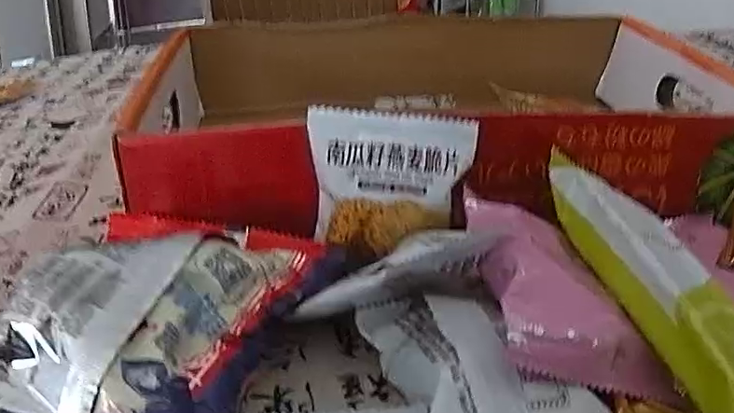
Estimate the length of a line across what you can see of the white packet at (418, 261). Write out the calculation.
Real size ≈ 6.9 cm
Endpoints: (308, 298), (498, 235)
Apparent size = √((498 − 308)² + (298 − 235)²) = 200 px
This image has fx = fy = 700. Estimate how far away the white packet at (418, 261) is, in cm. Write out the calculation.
Distance from the camera = focal length × real size / apparent size = 700 × 6.9 / 200 = 24.1 cm
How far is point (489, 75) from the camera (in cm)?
49.8
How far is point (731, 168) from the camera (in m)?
0.304
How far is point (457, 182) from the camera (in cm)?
27.2
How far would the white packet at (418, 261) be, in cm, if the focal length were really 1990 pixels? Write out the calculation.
Distance from the camera = focal length × real size / apparent size = 1990 × 6.9 / 200 = 68.7 cm
